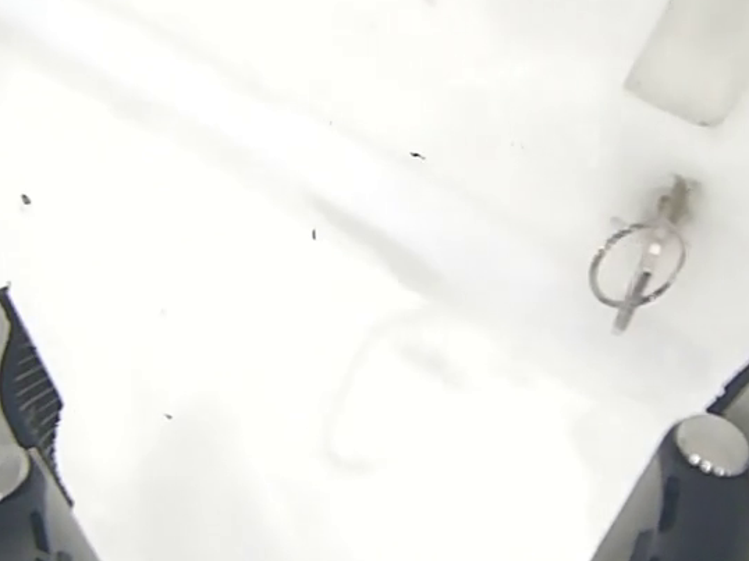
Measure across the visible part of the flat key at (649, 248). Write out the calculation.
True size: about 1.7 cm
Endpoints: (625, 222), (676, 278)
Size in the image = sqrt((676 - 625)^2 + (278 - 222)^2) = 76 px
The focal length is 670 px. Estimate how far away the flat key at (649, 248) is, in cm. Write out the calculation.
Depth = focal length * true size / size in the image = 670 * 1.7 / 76 = 15.0 cm
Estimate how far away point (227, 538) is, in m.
0.29
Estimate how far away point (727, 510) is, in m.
0.07
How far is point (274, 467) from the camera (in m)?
0.26
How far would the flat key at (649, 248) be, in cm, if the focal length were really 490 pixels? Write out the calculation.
Depth = focal length * true size / size in the image = 490 * 1.7 / 76 = 11.0 cm
